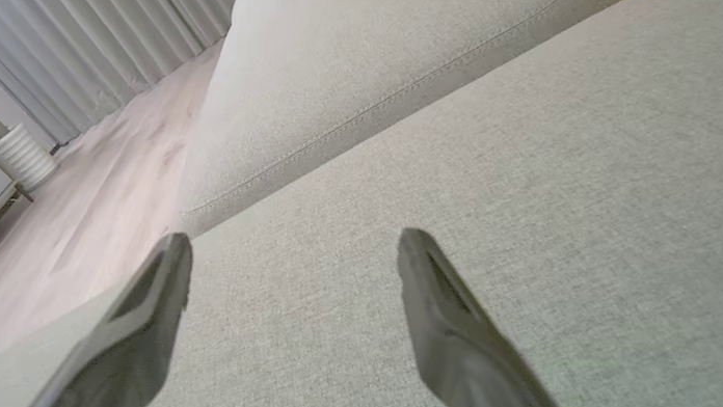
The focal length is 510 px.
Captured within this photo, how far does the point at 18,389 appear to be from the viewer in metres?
0.362

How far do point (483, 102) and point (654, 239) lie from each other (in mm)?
183

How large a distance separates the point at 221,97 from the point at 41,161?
2885 millimetres

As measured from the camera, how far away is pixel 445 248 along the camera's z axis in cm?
25.5

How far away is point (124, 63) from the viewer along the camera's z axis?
353.8cm

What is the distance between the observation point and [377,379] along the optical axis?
21.4cm

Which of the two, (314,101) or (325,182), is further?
(314,101)

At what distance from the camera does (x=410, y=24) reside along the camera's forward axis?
0.610m

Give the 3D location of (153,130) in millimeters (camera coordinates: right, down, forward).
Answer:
(-1071, -379, 2528)

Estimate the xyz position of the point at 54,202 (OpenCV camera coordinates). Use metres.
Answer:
(-1.587, -0.003, 2.464)

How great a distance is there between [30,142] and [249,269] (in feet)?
11.067

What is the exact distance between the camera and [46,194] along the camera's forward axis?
272.9 centimetres

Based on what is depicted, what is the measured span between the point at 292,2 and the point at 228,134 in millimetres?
498

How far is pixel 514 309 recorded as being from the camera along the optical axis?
0.694 ft

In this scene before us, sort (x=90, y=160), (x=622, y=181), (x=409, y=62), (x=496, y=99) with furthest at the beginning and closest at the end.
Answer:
(x=90, y=160), (x=409, y=62), (x=496, y=99), (x=622, y=181)

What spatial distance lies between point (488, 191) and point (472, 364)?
20.6 cm

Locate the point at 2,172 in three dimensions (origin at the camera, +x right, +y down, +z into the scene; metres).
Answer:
(-2.033, -0.176, 2.652)

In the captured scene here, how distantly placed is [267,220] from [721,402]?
28.3cm

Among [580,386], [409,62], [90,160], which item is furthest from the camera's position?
[90,160]

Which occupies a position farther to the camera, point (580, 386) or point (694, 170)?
point (694, 170)

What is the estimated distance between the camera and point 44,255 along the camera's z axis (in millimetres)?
1902

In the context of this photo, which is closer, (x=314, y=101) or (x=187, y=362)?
(x=187, y=362)

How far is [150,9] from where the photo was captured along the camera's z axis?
338.9cm
